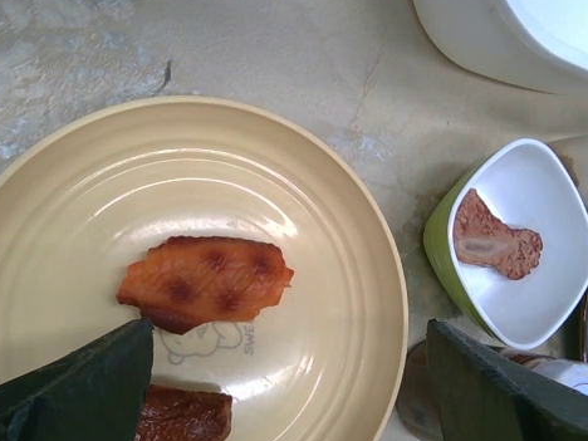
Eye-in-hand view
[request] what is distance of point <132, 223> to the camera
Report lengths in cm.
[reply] About 21.8cm.
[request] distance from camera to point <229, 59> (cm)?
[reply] About 24.7cm.
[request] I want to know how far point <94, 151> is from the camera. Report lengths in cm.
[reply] About 20.1cm.
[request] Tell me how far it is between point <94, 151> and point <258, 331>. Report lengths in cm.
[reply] About 10.9cm.
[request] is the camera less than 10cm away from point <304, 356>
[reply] No.
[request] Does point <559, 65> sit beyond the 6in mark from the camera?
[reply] Yes.
